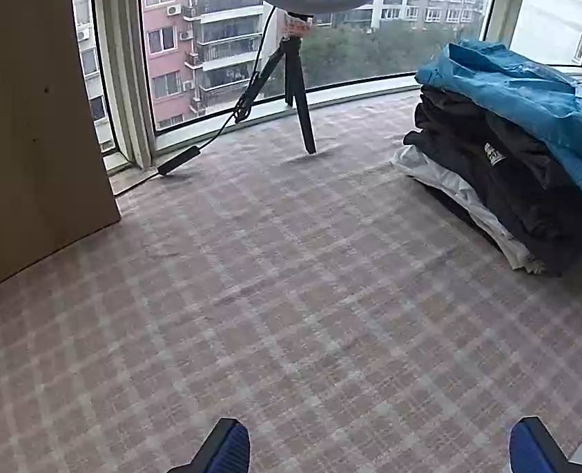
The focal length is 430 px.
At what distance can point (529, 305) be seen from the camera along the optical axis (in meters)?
0.429

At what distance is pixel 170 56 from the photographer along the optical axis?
65.3cm

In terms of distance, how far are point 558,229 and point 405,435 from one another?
0.945 ft

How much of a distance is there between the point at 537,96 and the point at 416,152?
18.7 centimetres

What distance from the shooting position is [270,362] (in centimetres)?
39.3

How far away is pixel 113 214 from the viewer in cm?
56.2

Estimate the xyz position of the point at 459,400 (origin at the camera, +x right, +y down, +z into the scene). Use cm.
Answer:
(15.3, 15.0, 34.8)

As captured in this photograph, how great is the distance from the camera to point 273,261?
49.6 cm

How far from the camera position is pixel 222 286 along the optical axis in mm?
470

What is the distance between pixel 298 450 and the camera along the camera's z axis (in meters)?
0.325

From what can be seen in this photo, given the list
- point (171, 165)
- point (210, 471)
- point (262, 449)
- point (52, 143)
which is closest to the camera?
point (210, 471)

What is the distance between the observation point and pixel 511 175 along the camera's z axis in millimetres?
437

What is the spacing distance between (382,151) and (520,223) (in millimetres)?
296

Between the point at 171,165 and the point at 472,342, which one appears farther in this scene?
the point at 171,165

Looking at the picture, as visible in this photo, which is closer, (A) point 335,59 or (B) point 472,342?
(B) point 472,342

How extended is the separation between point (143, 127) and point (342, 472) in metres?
0.576

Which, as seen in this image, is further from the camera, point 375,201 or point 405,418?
point 375,201

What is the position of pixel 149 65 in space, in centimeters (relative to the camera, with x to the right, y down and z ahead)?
(-24.5, -28.7, 64.2)

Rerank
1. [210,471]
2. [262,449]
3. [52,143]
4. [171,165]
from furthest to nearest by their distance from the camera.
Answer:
[171,165], [52,143], [262,449], [210,471]

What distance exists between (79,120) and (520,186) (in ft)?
1.740

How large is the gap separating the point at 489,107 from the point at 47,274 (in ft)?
1.894

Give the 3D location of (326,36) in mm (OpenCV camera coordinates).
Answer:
(52, -398, 775)

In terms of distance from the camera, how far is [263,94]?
2.563 feet
